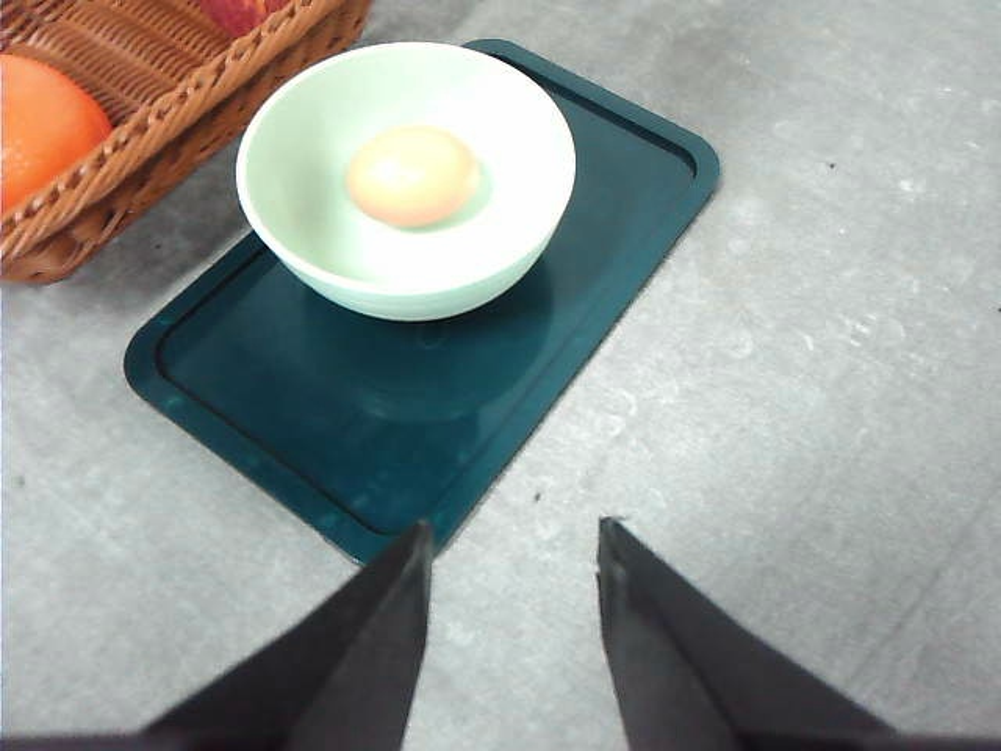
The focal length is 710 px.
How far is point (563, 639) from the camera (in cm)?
26.2
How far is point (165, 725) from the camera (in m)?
0.07
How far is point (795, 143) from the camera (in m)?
0.38
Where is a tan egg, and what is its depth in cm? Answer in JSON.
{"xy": [415, 172], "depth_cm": 30.7}
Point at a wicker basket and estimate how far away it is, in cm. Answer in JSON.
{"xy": [130, 50], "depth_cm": 38.4}
